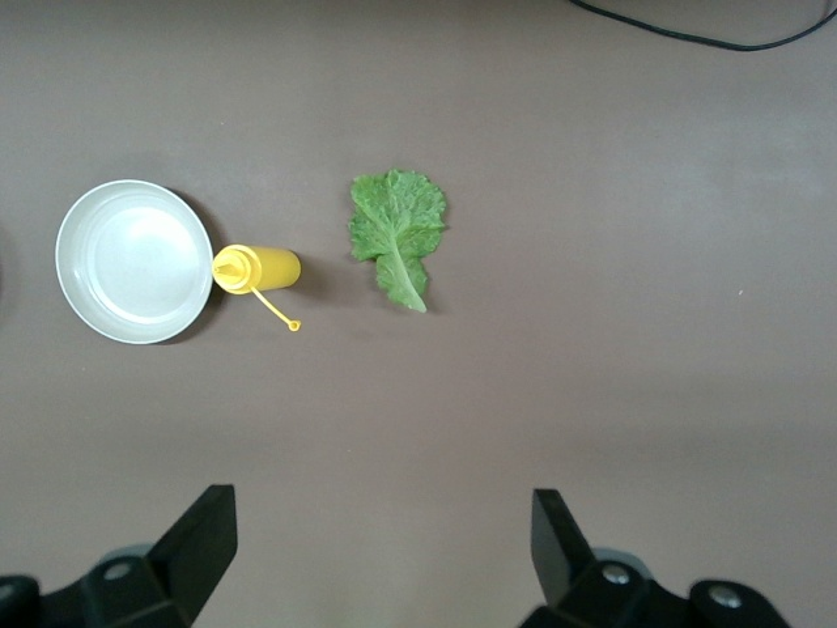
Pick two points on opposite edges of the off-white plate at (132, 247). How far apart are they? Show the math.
Real size ~ 19.8 cm
Opposite edges: (134, 181), (134, 343)
Size in the image = 343 - 181 = 162 px
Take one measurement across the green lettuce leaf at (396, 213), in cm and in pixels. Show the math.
Real size ~ 14.1 cm
Opposite edges: (379, 287), (406, 171)
Size in the image = sqrt((406 - 379)**2 + (287 - 171)**2) = 119 px
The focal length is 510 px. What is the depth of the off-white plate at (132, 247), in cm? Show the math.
Distance from the camera = focal length * real size / size in the image = 510 * 19.8 / 162 = 62.3 cm
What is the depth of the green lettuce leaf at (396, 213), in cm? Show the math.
Distance from the camera = focal length * real size / size in the image = 510 * 14.1 / 119 = 60.4 cm
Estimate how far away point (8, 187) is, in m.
0.636
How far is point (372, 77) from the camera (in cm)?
59.5
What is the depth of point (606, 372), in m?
0.617
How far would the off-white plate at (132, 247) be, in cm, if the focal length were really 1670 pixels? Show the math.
Distance from the camera = focal length * real size / size in the image = 1670 * 19.8 / 162 = 204.1 cm
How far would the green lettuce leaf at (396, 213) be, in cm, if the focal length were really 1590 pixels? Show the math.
Distance from the camera = focal length * real size / size in the image = 1590 * 14.1 / 119 = 188.4 cm
